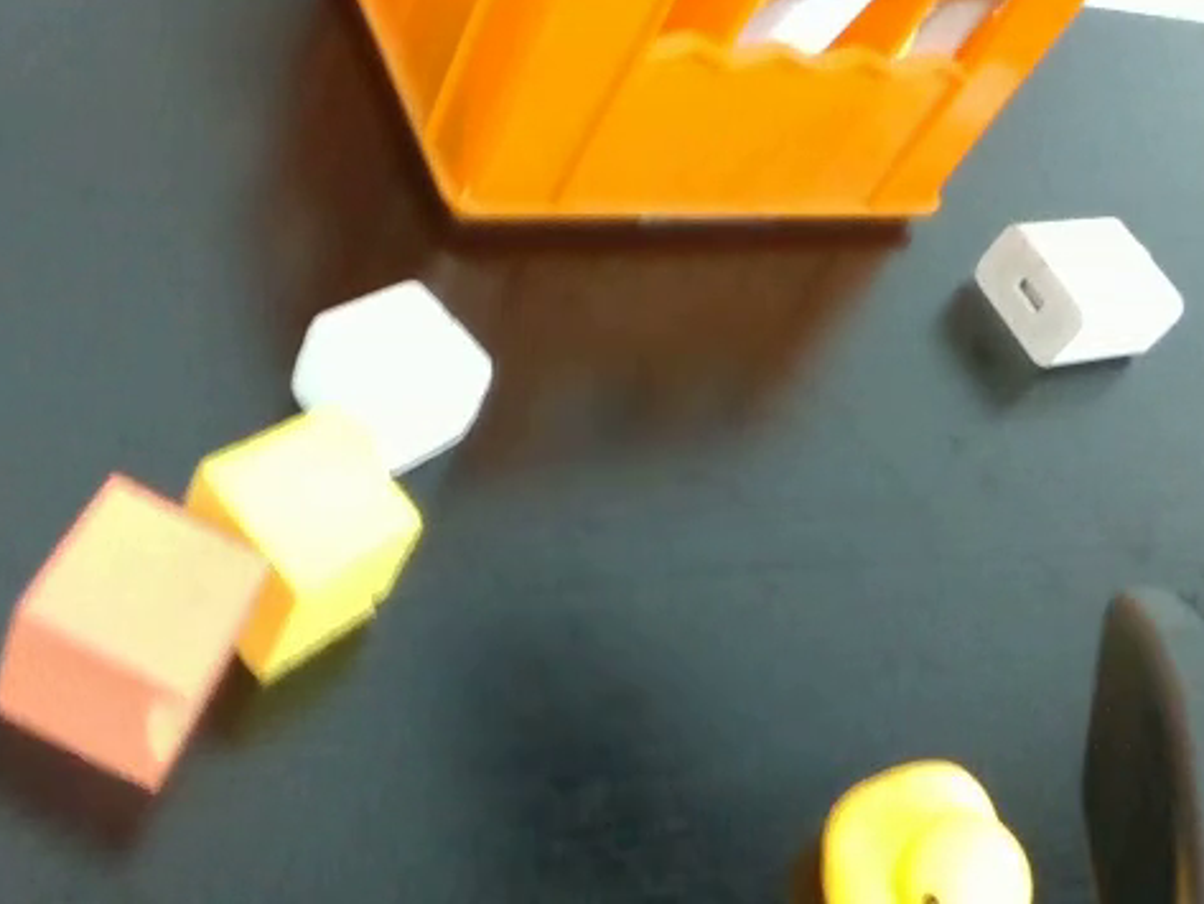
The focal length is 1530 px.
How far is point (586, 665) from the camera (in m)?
0.385
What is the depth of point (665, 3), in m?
0.429
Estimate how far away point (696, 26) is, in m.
0.451
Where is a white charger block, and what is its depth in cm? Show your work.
Position in the image: (1080, 294)
Opposite edges: (1028, 223), (1127, 355)
Size in pixels = √((1127 - 1028)² + (355 - 223)²) = 165 px
Actual size ≈ 5.9 cm
Distance = focal length · actual size / size in pixels = 1530 · 5.9 / 165 = 54.7 cm
